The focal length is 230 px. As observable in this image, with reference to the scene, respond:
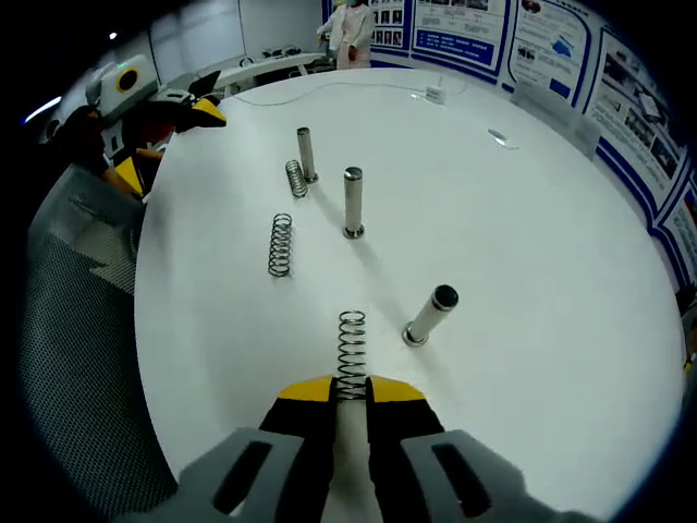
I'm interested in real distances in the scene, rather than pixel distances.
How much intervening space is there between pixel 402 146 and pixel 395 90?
338 mm

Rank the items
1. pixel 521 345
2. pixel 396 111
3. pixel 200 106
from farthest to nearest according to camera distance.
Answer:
pixel 396 111 > pixel 200 106 > pixel 521 345

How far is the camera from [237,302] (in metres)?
0.152

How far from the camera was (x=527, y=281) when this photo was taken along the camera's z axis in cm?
15.8

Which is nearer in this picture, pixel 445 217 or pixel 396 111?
pixel 445 217

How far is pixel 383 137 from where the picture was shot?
0.276 metres

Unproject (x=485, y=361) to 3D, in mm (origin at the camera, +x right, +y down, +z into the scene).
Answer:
(89, 61, 127)

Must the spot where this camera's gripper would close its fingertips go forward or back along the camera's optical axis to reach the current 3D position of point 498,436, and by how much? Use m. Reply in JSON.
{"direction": "back", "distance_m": 0.028}

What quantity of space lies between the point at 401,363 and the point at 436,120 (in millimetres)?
397

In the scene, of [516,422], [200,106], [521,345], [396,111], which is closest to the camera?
[516,422]

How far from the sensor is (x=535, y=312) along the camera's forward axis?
142mm

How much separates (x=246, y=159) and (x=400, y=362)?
29.2 centimetres

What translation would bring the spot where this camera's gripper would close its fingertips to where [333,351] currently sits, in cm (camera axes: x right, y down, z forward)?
(-1.5, -1.2, 0.9)

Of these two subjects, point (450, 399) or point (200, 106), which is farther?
point (200, 106)

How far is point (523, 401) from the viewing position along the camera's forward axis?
107 mm

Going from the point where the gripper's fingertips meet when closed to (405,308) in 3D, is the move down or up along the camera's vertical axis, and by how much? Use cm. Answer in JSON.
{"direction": "up", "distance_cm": 3.6}

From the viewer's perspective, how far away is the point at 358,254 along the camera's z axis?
17.2cm

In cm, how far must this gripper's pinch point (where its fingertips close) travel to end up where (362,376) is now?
0.2

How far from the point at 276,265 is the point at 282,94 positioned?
541 mm

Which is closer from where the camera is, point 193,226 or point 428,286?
point 428,286

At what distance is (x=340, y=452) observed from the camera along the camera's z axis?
0.330 feet

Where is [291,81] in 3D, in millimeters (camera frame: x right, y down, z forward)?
(-203, -626, 555)

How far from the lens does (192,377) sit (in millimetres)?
120

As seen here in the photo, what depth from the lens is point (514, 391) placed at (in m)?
0.112

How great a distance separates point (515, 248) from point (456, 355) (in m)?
0.122

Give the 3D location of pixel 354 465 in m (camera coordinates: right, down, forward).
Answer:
(0.001, 0.112, 0.096)

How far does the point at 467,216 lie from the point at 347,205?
4.74 inches
